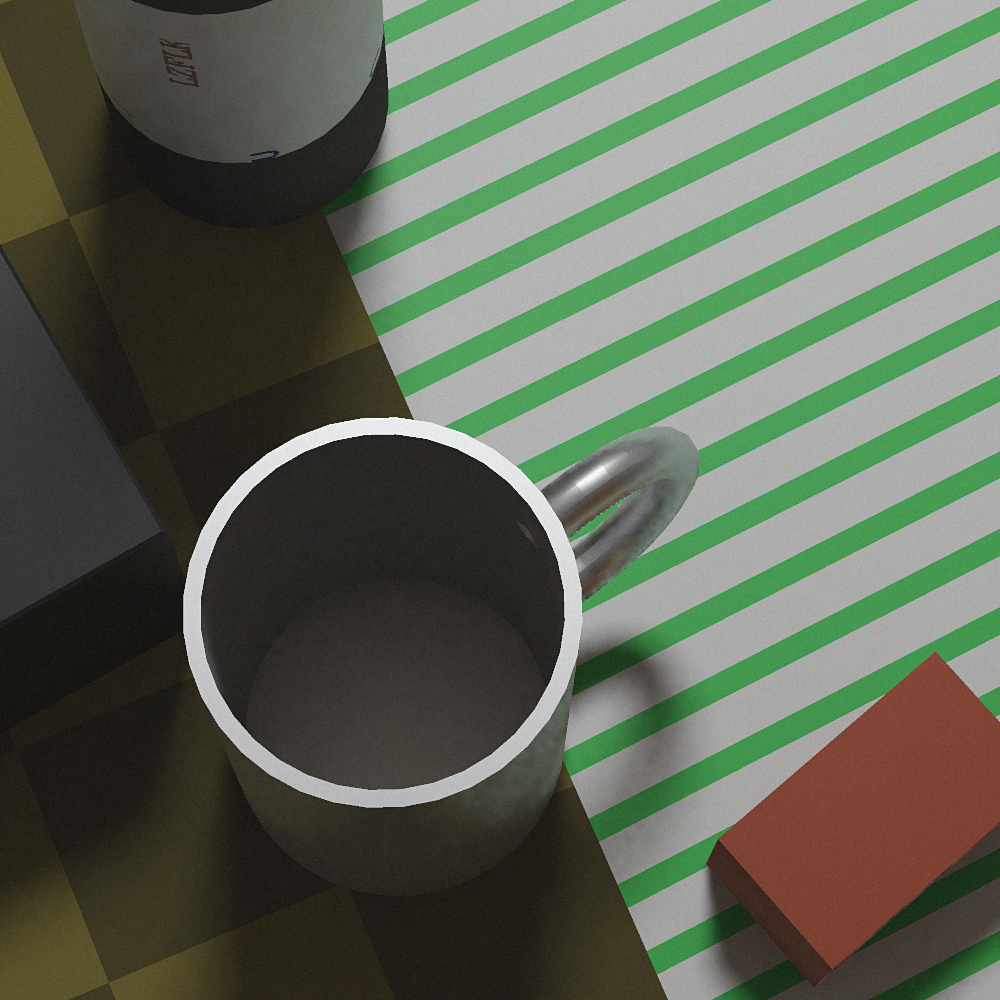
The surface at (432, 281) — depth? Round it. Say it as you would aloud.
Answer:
Sixty-eight centimetres
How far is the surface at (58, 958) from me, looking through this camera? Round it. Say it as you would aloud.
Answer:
Sixty-four centimetres
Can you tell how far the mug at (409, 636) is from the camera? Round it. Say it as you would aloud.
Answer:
Sixty-six centimetres
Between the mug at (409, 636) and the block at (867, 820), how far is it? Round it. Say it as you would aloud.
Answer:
Ten centimetres
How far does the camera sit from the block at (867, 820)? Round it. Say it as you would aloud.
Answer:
Sixty-two centimetres
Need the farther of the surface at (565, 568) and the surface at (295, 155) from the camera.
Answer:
The surface at (295, 155)
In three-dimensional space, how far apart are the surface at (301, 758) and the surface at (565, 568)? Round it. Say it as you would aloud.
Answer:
Twelve centimetres
